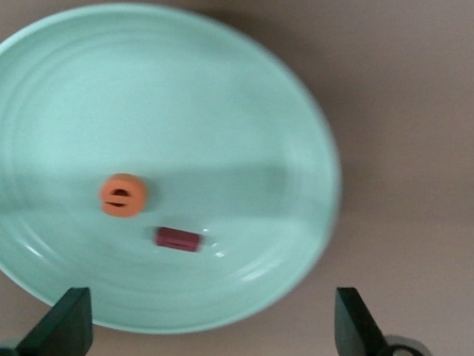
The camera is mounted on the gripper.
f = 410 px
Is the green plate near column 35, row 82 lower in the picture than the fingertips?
No.

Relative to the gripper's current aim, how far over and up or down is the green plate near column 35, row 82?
Left: 3.6 inches, up: 3.4 inches.

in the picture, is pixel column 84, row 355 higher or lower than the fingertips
Lower.

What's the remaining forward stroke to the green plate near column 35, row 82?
Roughly 1.9 inches.

